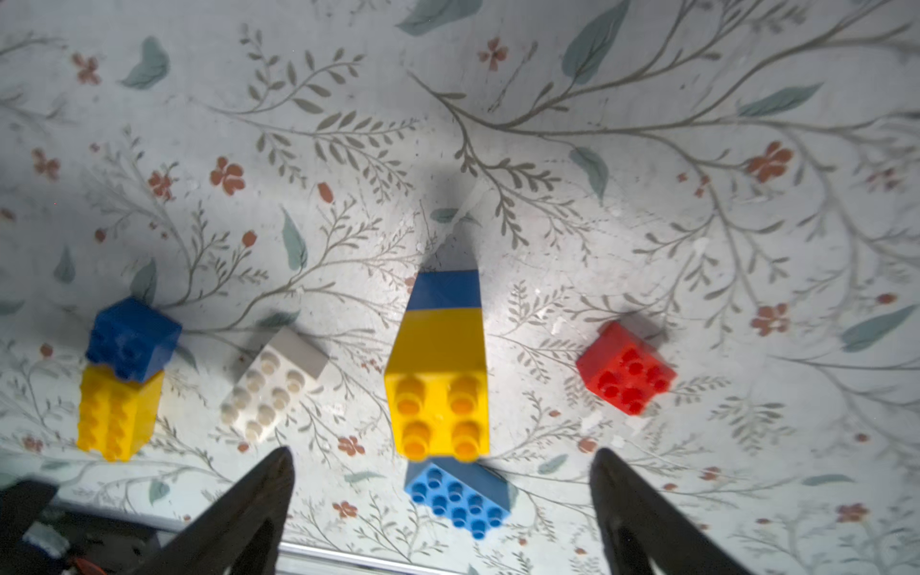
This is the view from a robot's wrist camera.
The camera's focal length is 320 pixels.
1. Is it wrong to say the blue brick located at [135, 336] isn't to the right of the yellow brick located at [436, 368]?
no
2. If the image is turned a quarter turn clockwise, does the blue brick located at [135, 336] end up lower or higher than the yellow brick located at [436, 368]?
higher
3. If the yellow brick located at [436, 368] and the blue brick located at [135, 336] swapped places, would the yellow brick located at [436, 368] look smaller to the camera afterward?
yes
